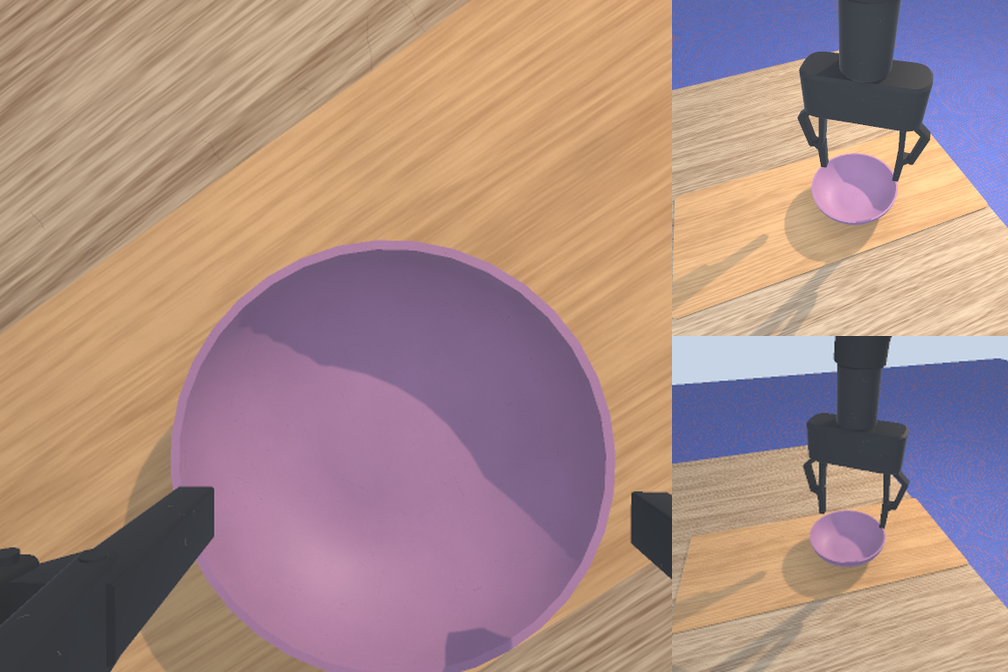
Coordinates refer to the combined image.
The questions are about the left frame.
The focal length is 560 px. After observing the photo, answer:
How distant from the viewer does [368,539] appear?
22.3 cm

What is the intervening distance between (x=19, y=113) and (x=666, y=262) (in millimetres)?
270

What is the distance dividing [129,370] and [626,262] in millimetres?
205

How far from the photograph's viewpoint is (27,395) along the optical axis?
24.3cm

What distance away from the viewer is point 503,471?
0.214 metres

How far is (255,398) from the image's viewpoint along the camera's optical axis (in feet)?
0.715

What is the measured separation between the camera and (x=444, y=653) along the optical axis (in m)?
0.190

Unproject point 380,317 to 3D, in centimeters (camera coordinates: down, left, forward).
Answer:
(-0.7, -1.7, 21.6)

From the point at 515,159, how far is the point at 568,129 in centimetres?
2.3

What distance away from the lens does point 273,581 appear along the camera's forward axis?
208 millimetres

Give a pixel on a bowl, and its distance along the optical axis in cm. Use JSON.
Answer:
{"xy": [395, 458], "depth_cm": 22.2}

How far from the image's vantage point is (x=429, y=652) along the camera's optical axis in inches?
7.57

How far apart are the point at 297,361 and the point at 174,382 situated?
0.178 ft

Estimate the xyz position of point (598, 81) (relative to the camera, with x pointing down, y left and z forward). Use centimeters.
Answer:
(-9.9, -10.2, 21.3)

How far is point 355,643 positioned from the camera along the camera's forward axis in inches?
7.79
